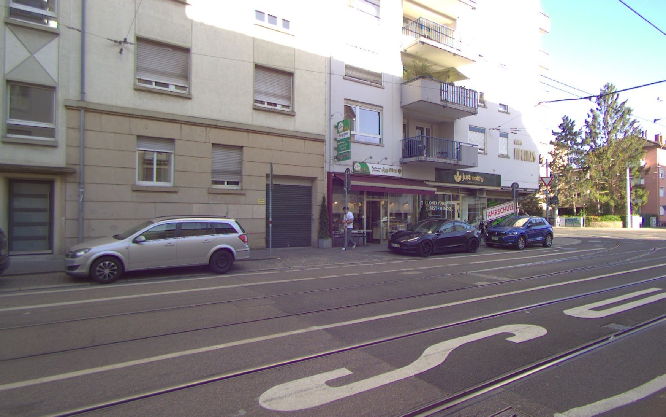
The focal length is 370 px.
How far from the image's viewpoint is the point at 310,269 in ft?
33.9

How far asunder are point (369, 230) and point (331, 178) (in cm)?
417

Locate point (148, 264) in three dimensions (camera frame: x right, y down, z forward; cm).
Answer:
(-458, 133, 940)

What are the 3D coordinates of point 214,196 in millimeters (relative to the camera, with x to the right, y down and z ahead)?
(-4444, -420, 14124)

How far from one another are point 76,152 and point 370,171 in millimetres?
11583

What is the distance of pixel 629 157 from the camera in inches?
2016

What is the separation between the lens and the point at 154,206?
1303cm

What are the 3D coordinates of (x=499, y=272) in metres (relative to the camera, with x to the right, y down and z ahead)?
(4.11, 1.53, 9.13)

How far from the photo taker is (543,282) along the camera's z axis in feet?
26.0

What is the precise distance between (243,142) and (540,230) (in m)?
15.1

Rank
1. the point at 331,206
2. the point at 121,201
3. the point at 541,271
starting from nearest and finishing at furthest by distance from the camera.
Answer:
1. the point at 541,271
2. the point at 121,201
3. the point at 331,206

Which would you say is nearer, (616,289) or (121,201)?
(616,289)

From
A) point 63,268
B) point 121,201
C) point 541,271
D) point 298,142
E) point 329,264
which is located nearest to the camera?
point 63,268

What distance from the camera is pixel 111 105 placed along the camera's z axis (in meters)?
12.2

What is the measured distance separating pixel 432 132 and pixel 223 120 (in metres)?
12.8

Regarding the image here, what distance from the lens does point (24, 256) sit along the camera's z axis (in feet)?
36.6

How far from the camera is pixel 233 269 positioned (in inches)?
421

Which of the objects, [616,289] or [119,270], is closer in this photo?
[616,289]

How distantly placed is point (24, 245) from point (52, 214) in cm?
129

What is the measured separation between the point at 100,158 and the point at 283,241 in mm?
7209

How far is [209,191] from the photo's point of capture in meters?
14.0

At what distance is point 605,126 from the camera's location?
5348cm

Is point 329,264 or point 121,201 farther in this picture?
point 121,201
